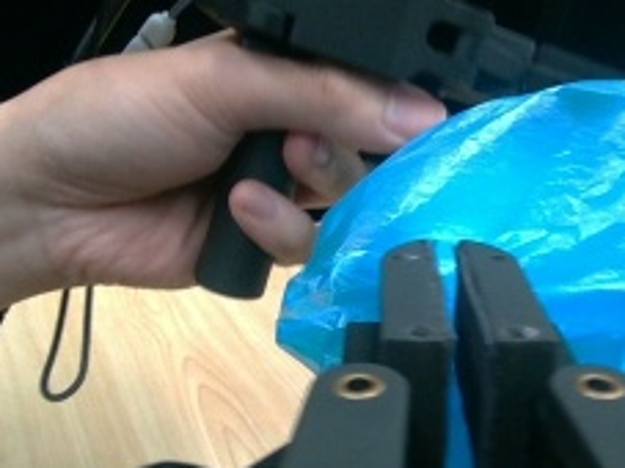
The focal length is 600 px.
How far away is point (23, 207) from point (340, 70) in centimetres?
10.3

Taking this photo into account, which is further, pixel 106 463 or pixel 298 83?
pixel 106 463

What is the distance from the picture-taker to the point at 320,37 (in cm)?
16.0

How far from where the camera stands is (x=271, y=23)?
0.162 m

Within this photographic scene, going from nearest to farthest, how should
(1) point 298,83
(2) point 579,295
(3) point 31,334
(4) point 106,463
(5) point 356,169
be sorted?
(2) point 579,295, (1) point 298,83, (5) point 356,169, (4) point 106,463, (3) point 31,334

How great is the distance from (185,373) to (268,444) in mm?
81

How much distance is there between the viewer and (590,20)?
1.367 metres

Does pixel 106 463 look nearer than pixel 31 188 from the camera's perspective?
No

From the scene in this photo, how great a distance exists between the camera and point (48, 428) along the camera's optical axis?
0.360m

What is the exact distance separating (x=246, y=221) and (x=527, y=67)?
9.7 cm

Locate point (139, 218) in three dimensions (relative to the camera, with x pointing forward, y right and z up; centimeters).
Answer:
(20.2, -5.5, 0.5)

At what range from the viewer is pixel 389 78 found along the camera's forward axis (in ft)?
0.533

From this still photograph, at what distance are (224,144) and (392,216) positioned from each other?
0.236 feet

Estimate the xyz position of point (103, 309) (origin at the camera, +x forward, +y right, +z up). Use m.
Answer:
(0.458, -0.150, -0.056)

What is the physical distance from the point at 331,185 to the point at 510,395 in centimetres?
12.7

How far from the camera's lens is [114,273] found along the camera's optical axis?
0.203 meters

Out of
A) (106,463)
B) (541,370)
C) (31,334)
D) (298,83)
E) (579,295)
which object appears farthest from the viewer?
(31,334)

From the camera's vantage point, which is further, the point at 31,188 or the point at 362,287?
the point at 31,188

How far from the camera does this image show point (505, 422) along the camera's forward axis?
0.235 feet

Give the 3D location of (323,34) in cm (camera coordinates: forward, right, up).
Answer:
(16.0, 0.4, 5.2)

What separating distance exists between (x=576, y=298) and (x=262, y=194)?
0.345 ft

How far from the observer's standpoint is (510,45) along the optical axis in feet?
0.534

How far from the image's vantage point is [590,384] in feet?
0.204
